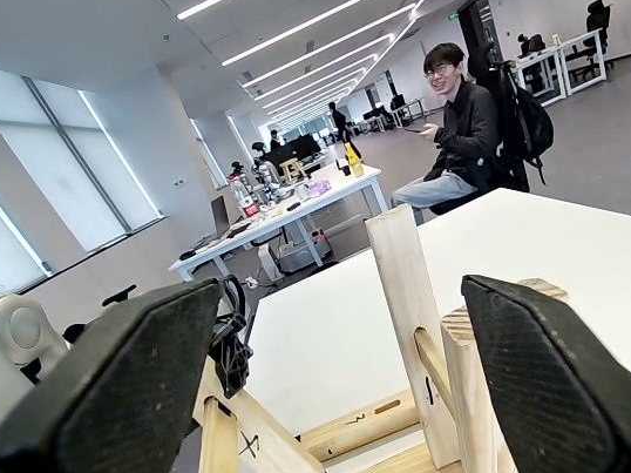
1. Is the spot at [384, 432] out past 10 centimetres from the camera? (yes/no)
Yes
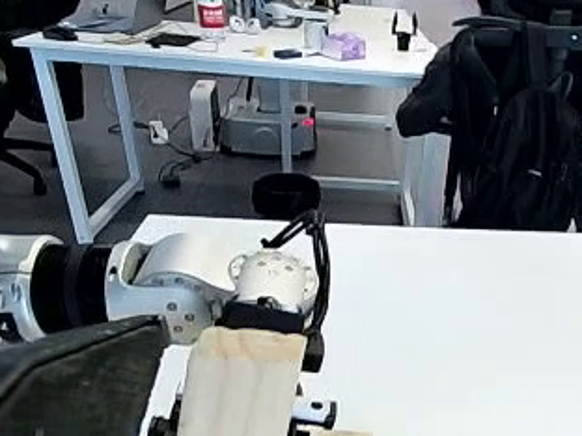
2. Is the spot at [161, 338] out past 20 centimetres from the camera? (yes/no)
No
